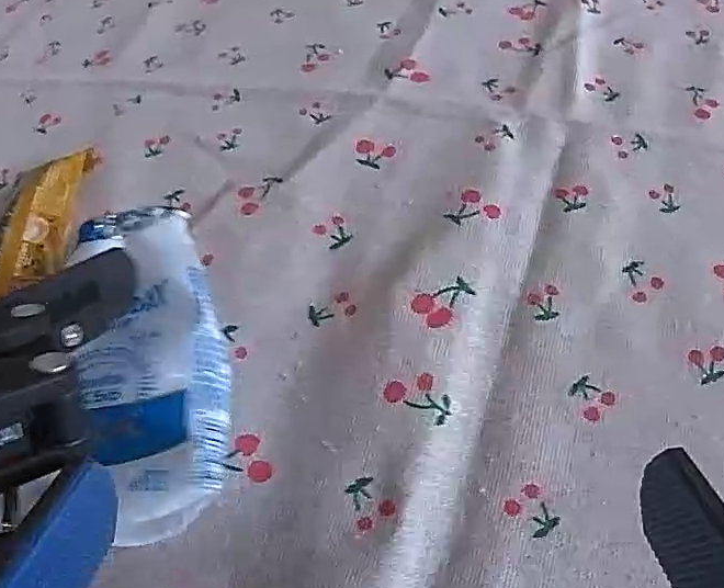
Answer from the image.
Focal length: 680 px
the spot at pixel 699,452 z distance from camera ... 14.7 centimetres
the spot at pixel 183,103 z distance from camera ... 25.6 centimetres
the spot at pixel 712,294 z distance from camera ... 17.1 centimetres
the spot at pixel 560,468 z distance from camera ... 15.2 centimetres
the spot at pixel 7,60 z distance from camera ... 30.9 centimetres
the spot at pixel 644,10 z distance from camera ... 25.3 centimetres
